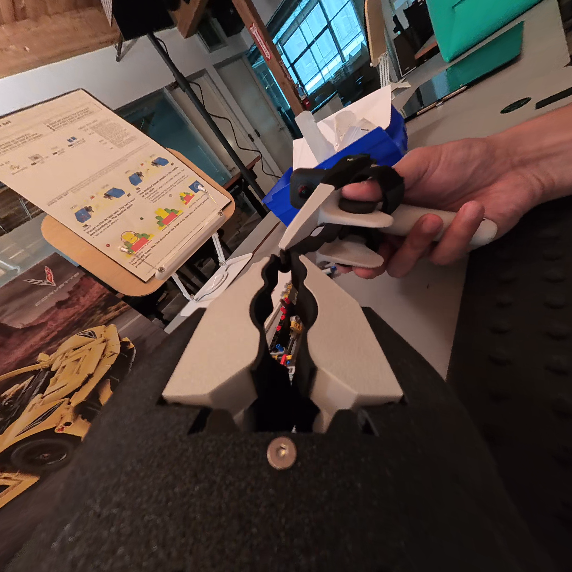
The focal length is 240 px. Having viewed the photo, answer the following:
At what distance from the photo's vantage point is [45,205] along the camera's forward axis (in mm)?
456

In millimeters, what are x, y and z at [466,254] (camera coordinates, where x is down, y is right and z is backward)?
(-31, 178, -237)

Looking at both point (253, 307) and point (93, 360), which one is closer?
point (253, 307)

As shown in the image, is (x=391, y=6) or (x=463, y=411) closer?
(x=463, y=411)

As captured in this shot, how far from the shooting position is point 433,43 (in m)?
1.925

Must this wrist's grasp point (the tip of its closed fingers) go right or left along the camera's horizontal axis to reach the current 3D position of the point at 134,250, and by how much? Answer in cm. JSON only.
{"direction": "left", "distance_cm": 30.7}

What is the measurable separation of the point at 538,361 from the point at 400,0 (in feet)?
23.607

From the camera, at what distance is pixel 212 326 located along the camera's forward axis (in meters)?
0.087

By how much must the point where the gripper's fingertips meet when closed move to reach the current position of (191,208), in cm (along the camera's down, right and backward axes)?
(-16.6, -22.2, -40.8)

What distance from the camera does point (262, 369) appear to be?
2.91 inches

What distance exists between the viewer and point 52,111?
1.734 feet

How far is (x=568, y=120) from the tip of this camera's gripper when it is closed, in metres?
0.228

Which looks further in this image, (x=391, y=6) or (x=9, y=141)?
(x=391, y=6)

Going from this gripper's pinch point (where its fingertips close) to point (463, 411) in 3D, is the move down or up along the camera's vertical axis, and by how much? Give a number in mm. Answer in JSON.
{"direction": "down", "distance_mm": 46}

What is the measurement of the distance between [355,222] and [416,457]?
13.6 cm

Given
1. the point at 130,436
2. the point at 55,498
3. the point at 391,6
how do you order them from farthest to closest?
1. the point at 391,6
2. the point at 55,498
3. the point at 130,436

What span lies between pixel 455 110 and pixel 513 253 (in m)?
0.529

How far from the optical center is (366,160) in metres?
0.194

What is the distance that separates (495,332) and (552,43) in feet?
2.334

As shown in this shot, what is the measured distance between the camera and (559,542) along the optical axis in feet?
0.296

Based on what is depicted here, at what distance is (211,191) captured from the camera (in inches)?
23.41

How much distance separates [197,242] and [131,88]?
4.636 meters

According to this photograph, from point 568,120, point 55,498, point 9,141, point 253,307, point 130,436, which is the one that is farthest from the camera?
point 9,141

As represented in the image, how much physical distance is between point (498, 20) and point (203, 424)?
1.370 m

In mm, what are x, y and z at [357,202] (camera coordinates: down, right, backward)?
(-60, 52, -172)

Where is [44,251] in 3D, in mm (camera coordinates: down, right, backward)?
(-448, -3122, -3099)

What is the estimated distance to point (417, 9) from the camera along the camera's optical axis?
2860mm
